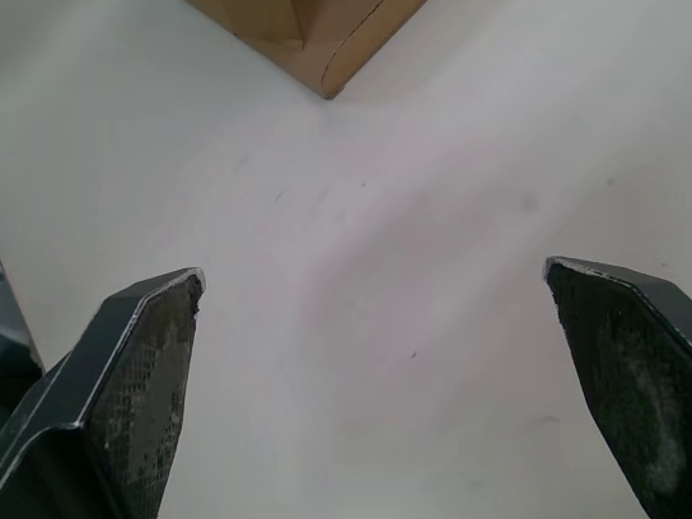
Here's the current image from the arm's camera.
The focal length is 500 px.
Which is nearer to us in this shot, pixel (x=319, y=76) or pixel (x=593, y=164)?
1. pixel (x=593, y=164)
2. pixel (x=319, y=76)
1.
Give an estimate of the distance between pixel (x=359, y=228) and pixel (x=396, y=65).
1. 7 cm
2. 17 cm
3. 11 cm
1.
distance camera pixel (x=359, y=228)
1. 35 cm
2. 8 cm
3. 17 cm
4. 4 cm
3.
